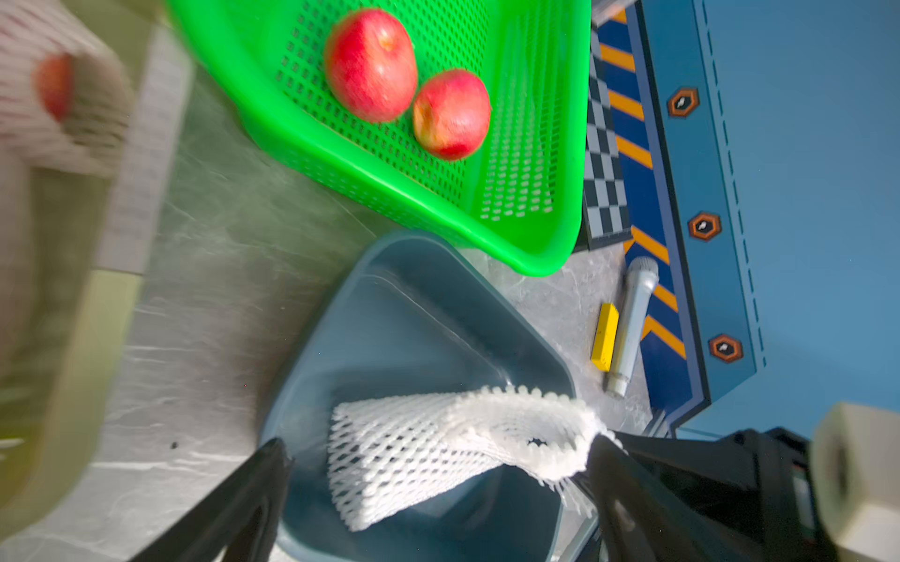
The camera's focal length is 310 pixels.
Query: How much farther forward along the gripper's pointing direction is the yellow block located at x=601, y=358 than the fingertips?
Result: It's 11.0 in.
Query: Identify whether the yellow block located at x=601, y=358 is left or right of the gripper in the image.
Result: Right, judging by the image.
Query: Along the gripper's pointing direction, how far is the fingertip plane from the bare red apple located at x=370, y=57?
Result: Approx. 6.4 in.
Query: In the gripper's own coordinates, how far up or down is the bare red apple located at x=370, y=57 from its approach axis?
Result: The gripper should go 4.4 in up.
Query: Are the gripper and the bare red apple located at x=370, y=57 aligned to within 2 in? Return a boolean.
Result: false
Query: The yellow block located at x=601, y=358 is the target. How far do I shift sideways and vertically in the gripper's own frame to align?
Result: Shift 8.9 in right and 8.0 in down.
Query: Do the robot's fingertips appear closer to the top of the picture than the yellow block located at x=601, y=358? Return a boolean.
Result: False.
